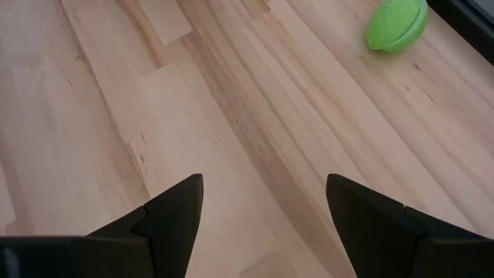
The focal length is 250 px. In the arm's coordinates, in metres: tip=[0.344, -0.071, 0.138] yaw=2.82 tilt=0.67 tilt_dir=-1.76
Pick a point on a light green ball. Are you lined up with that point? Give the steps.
Light green ball: pixel (398, 19)
Going straight down, the gripper lands at: (272, 204)
Gap right in the image ≈ 0.133 m
Gap up in the image ≈ 0.177 m
Image right, in the arm's axes = (cos(yaw), sin(yaw)) = (cos(2.82), sin(2.82)) = (-0.949, 0.316)
Image up, in the arm's axes = (-sin(yaw), cos(yaw)) = (-0.316, -0.949)
Move = gap right × image right + gap up × image up = 0.133 × (-0.949, 0.316) + 0.177 × (-0.316, -0.949) = (-0.182, -0.126) m
Goal = tip + move = (0.344, -0.071) + (-0.182, -0.126) = (0.162, -0.197) m
Length of the move = √((-0.182)² + (-0.126)²) = 0.221 m
Lined up (within 0.02 m)? 0.221 ≥ 0.02, so no
